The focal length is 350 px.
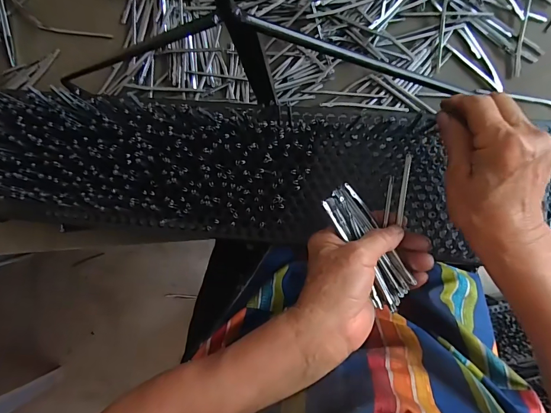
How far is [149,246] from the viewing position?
0.96 m

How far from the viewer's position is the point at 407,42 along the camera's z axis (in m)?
0.43

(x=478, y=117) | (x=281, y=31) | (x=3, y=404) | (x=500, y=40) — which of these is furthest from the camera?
(x=3, y=404)

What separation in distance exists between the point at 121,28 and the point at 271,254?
0.36 meters

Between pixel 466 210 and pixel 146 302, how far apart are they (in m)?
0.94

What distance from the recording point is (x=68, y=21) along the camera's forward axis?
478mm

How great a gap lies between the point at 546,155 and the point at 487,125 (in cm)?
4.4

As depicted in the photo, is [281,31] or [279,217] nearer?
[281,31]

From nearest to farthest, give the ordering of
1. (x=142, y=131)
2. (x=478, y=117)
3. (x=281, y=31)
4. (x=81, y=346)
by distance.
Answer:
(x=281, y=31) < (x=478, y=117) < (x=142, y=131) < (x=81, y=346)

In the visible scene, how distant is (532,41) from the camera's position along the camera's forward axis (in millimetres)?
414

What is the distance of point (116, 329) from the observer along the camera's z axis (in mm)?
1019

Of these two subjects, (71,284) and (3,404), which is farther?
(71,284)

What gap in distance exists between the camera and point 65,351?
998 millimetres

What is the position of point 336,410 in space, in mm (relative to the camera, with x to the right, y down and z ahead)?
(44, 146, 252)

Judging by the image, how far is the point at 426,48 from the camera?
16.74 inches

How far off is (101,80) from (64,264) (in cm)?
76.8

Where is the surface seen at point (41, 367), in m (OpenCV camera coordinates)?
(-0.649, 0.446, 0.966)

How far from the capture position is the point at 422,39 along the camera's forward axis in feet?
1.40

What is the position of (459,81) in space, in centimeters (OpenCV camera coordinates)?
(22.0, -15.0, 42.2)

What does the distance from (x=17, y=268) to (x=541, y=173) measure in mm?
1165

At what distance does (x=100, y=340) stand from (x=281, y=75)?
94.8 centimetres

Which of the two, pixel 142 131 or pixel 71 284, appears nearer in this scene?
pixel 142 131

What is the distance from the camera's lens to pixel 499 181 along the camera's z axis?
24.9 centimetres
